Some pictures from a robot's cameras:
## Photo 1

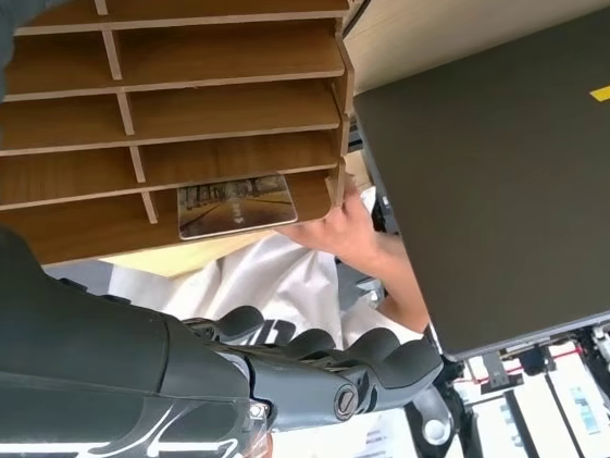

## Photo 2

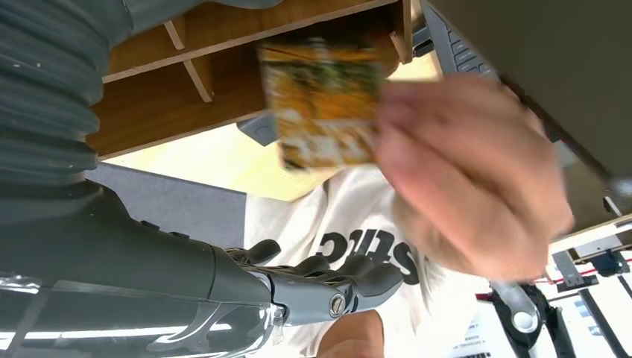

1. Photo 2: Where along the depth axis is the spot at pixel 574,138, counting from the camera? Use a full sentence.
Measured from the camera, the spot at pixel 574,138 is 9.2 centimetres away.
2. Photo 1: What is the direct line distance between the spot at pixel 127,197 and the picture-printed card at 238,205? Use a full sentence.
As the crow flies, the spot at pixel 127,197 to the picture-printed card at 238,205 is 7.4 centimetres.
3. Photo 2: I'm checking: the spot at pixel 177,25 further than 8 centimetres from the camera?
Yes
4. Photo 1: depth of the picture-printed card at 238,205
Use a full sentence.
Looking through the camera, the picture-printed card at 238,205 is about 22.8 centimetres away.
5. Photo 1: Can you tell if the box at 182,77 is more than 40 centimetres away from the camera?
No
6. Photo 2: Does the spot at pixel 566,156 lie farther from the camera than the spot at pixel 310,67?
Yes
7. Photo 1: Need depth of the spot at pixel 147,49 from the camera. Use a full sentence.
The spot at pixel 147,49 has a depth from the camera of 20.5 centimetres.
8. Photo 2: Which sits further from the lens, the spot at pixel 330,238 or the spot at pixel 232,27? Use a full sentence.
Comparing the spot at pixel 330,238 and the spot at pixel 232,27, the more distant object is the spot at pixel 330,238.
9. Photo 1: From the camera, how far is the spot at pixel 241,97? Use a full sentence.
The depth at the spot at pixel 241,97 is 23.2 centimetres.
